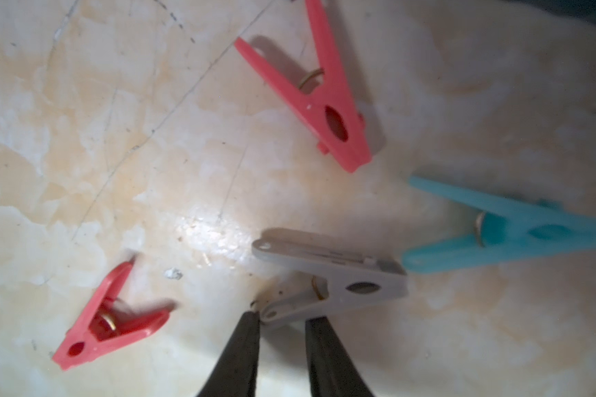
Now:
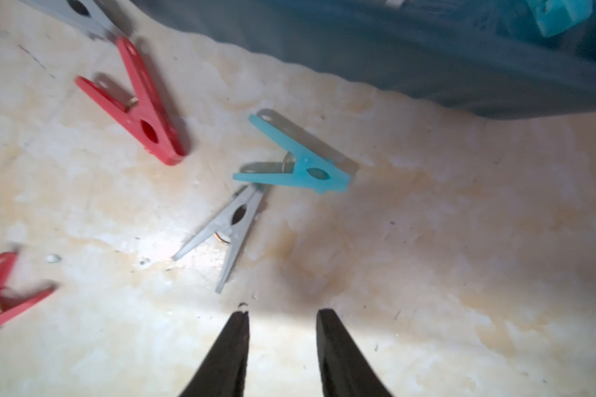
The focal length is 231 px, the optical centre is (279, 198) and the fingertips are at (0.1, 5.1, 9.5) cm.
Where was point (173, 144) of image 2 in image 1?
[365, 142]
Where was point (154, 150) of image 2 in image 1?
[336, 149]
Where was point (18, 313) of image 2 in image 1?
[134, 337]
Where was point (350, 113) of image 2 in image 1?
out of view
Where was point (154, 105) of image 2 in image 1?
[347, 83]
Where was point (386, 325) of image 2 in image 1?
out of view
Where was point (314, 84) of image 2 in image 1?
[590, 55]
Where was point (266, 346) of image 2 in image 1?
out of view
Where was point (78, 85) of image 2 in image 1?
[239, 52]
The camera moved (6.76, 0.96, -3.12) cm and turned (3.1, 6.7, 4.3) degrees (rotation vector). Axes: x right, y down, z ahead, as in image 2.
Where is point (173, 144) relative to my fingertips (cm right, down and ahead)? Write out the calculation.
In image 1: (365, 142)
Lens distortion: small
Corrected for the turn = (365, 142) rotated by (-3.1, -6.7, -4.3) degrees = (331, 152)
Parallax in x = 331 - 173 = 158 px
Pixels from centre = 331 - 279 = 52 px
Depth = (focal length · move right - pixels from centre · move ahead) / parallax = (231 · 6.76 - 52 · (-3.12)) / 158 = (1561.56 - (-162.24)) / 158 = 1723.8 / 158 = 10.9 cm
Right of the camera = (x - centre x) · depth / focal length = (173 - 279) · 10.9 / 231 = -5.0 cm
Down from the camera = (y - centre y) · depth / focal length = (144 - 198) · 10.9 / 231 = -2.5 cm
Offset = (right, down, depth) - fingertips = (-5.0, -2.5, 10.9) - (0.1, 5.1, 9.5) = (-5.1, -7.6, 1.4) cm
Between the fingers? no
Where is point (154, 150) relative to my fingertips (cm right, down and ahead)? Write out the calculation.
In image 1: (336, 149)
Lens distortion: small
Corrected for the turn = (336, 149) rotated by (-3.1, -6.7, -4.3) degrees = (304, 160)
Parallax in x = 304 - 154 = 150 px
Pixels from centre = 304 - 279 = 25 px
Depth = (focal length · move right - pixels from centre · move ahead) / parallax = (231 · 6.76 - 25 · (-3.12)) / 150 = (1561.56 - (-78)) / 150 = 1639.56 / 150 = 10.9 cm
Right of the camera ≈ -5.9 cm
Down from the camera ≈ -2.1 cm
Offset = (right, down, depth) - fingertips = (-5.9, -2.1, 10.9) - (0.1, 5.1, 9.5) = (-6.0, -7.2, 1.4) cm
Between the fingers? no
